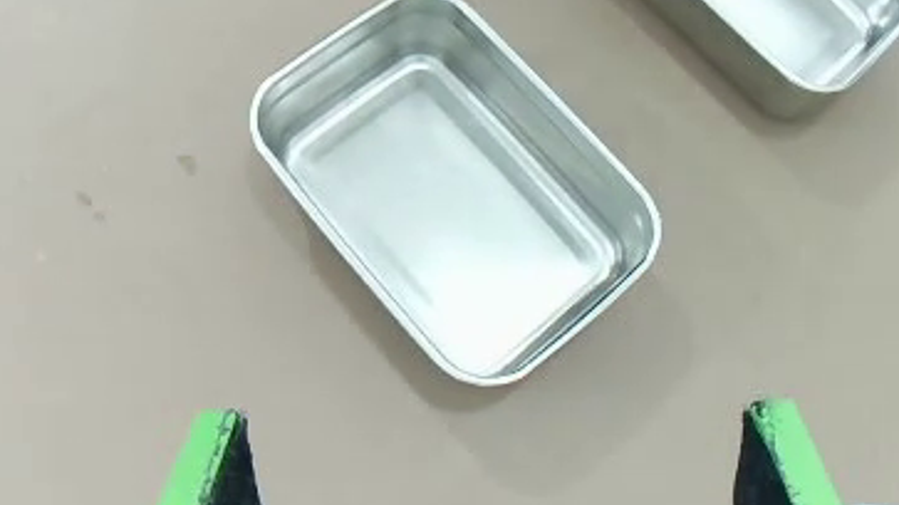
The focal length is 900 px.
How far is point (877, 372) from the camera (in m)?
0.45
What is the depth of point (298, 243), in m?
0.45
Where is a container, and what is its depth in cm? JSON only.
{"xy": [486, 216], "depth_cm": 46.4}
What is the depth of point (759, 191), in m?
0.48
